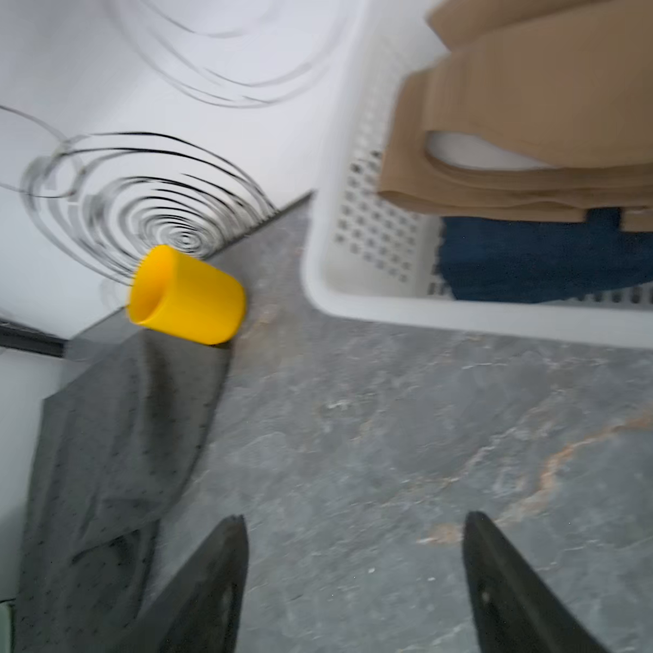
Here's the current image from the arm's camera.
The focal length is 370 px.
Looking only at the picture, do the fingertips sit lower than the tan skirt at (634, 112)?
Yes.
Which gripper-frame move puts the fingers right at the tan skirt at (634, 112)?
124 millimeters to the right, 95 millimeters up and 124 millimeters forward, relative to the hand.
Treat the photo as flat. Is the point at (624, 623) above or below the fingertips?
In the photo, the point at (624, 623) is below the fingertips.
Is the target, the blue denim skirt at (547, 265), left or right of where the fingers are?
Right, judging by the image.
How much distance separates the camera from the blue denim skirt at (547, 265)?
Depth: 204 millimeters.
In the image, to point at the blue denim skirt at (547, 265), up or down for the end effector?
Up, in its own frame.
